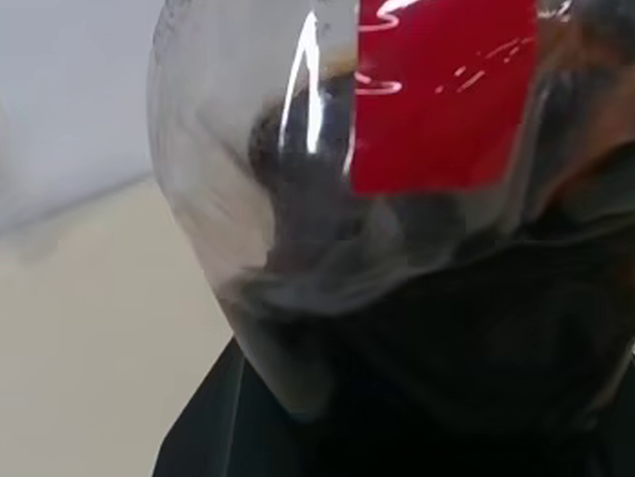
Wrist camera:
> Range to the spot at pixel column 60, row 237? [centimeters] Format: JSON
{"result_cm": 50.0}
> what is distance of the spot at pixel column 222, row 283 to the camera
[centimeters] Format: JSON
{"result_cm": 6.4}
> I need to know: is the spot at pixel column 215, row 403 nearer the camera than the spot at pixel column 115, row 192 is? Format: JSON
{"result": true}
> Find out if the spot at pixel column 195, row 403 is farther than 13 cm from the camera
Format: JSON
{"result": false}
> How far away from the viewer does the spot at pixel column 237, row 370 sit? [centimeters] Format: JSON
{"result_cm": 7.3}
> dist the spot at pixel column 215, row 403 to the spot at pixel column 237, row 370? [centimeters] Format: JSON
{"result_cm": 0.4}
> distance from the spot at pixel column 60, row 237 to the spot at pixel column 115, row 192? [centimeters] Format: JSON
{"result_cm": 6.1}
